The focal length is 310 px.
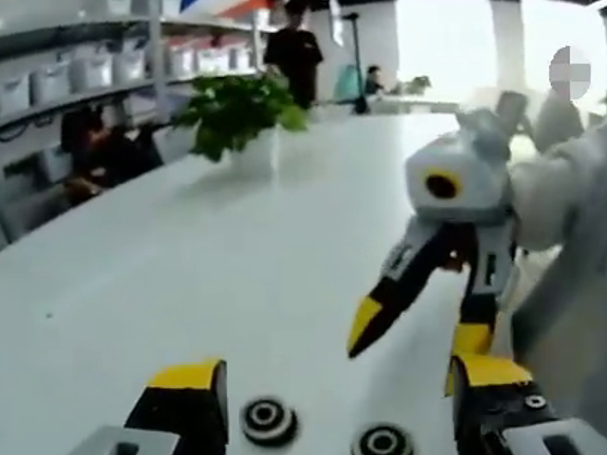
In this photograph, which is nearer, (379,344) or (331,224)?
(379,344)

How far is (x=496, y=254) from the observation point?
0.192 meters

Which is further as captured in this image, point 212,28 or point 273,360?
point 212,28

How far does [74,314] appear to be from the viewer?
36.4cm

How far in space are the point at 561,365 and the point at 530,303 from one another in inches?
3.21

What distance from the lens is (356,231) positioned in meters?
0.496

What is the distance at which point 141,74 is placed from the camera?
1.970 metres

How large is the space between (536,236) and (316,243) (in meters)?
0.312

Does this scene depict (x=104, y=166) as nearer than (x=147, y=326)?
No

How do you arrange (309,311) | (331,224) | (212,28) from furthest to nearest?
(212,28)
(331,224)
(309,311)

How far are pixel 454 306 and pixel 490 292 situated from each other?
5.55 inches

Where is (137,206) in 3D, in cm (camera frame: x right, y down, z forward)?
(-45.4, -5.2, 77.1)

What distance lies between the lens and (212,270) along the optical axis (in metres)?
0.443

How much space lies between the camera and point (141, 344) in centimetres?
31.2

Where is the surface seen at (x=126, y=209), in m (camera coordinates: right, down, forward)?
(-0.487, -0.044, 0.768)

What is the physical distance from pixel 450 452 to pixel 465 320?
0.104 m

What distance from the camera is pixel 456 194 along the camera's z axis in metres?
0.202

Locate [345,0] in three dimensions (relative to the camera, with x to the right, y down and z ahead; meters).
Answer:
(0.622, -3.865, 4.323)

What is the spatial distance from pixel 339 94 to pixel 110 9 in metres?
1.817

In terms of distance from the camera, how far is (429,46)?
4064mm

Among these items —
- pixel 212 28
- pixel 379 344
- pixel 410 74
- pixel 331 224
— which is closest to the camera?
pixel 379 344

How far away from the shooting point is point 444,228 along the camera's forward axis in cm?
23.2

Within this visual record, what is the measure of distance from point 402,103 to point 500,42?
8.139 feet
